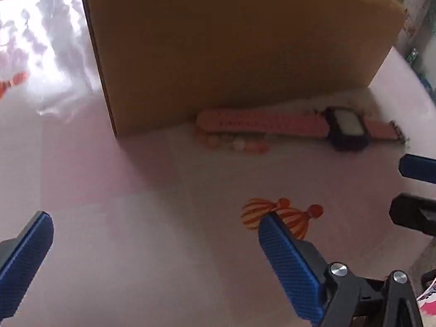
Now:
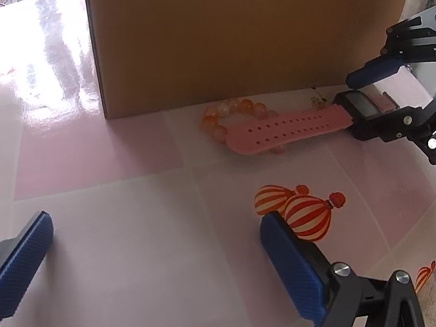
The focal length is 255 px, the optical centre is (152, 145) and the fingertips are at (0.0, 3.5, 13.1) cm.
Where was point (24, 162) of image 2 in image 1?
[43, 176]
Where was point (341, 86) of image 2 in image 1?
[334, 97]
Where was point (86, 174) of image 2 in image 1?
[100, 189]
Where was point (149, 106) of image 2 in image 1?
[153, 124]
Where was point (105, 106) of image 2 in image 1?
[113, 124]
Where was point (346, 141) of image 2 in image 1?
[329, 156]
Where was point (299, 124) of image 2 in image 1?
[288, 139]
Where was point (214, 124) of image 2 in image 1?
[211, 141]
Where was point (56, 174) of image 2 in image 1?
[73, 187]
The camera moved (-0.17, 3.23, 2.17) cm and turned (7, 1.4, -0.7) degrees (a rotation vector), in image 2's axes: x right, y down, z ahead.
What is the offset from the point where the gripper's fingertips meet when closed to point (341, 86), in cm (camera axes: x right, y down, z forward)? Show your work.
Match in image 1: (334, 97)
Lens distortion: large, but it mostly cancels out here
With the camera's turn undone = (334, 97) rotated by (-7, -1.4, 0.7) degrees = (323, 131)
Shift in y = 131 - 86 = 45 px
Pixels from centre = 131 - 145 = -14 px
Depth = (focal length * move down - pixels from centre * move ahead) / shift = (255 * 3.23 - (-14) * 2.17) / 45 = (823.65 - (-30.38)) / 45 = 854.03 / 45 = 19.0 cm
Right of the camera: about 18.2 cm
Down from the camera: about -5.6 cm
From the fingertips = (right, down, depth) - fingertips = (18.2, -5.6, 19.0) - (0.0, 3.5, 13.1) = (18.2, -9.1, 5.9) cm
Is that point where the fingertips would close? no
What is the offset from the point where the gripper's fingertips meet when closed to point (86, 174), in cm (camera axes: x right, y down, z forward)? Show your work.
Match in image 1: (100, 189)
Lens distortion: small
With the camera's turn undone = (100, 189) rotated by (-7, -1.4, 0.7) degrees = (91, 222)
Shift in y = 222 - 174 = 48 px
Pixels from centre = 222 - 145 = 77 px
Depth = (focal length * move down - pixels from centre * move ahead) / shift = (255 * 3.23 - 77 * 2.17) / 48 = (823.65 - 167.09) / 48 = 656.56 / 48 = 13.7 cm
Right of the camera = (x - centre x) * depth / focal length = (86 - 152) * 13.7 / 255 = -3.5 cm
Down from the camera = (y - centre y) * depth / focal length = (174 - 145) * 13.7 / 255 = 1.6 cm
From the fingertips = (right, down, depth) - fingertips = (-3.5, 1.6, 13.7) - (0.0, 3.5, 13.1) = (-3.5, -1.9, 0.6) cm
Is that point where the fingertips would close? maybe
